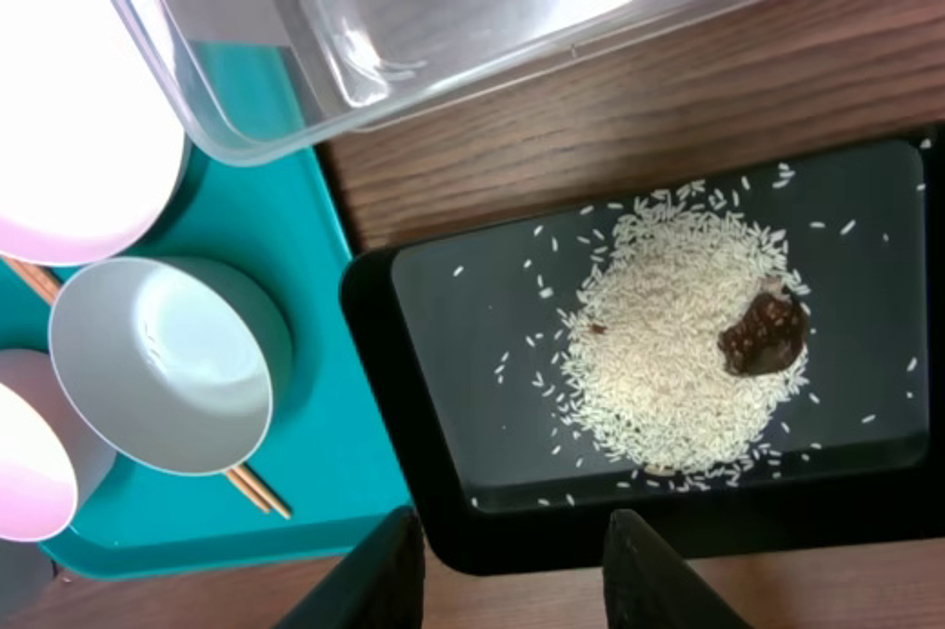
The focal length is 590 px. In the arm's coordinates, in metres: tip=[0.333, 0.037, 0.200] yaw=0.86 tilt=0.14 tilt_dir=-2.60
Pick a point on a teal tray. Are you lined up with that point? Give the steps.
Teal tray: at (162, 524)
Where the gripper would land: (571, 239)
Offset right in the picture ≈ -0.267 m
Offset up in the picture ≈ -0.209 m
Picture right, in the arm's axes = (cos(yaw), sin(yaw)) = (cos(0.86), sin(0.86)) = (0.652, 0.758)
Picture up, in the arm's axes = (-sin(yaw), cos(yaw)) = (-0.758, 0.652)
Move = offset right × picture right + offset up × picture up = -0.267 × (0.652, 0.758) + (-0.209) × (-0.758, 0.652) = (-0.016, -0.339) m
Goal = tip + move = (0.333, 0.037) + (-0.016, -0.339) = (0.317, -0.302) m
Length of the move = √((-0.016)² + (-0.339)²) = 0.339 m
Lined up (within 0.02 m)? 0.339 ≥ 0.02, so no
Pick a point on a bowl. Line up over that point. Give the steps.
Bowl: at (26, 457)
Where the gripper would land: (571, 239)
Offset right in the picture ≈ -0.322 m
Offset up in the picture ≈ -0.141 m
Picture right, in the arm's axes = (cos(yaw), sin(yaw)) = (cos(0.86), sin(0.86)) = (0.652, 0.758)
Picture up, in the arm's axes = (-sin(yaw), cos(yaw)) = (-0.758, 0.652)
Move = offset right × picture right + offset up × picture up = -0.322 × (0.652, 0.758) + (-0.141) × (-0.758, 0.652) = (-0.103, -0.336) m
Goal = tip + move = (0.333, 0.037) + (-0.103, -0.336) = (0.230, -0.299) m
Length of the move = √((-0.103)² + (-0.336)²) = 0.351 m
Already lined up (within 0.02 m)? 0.351 ≥ 0.02, so no
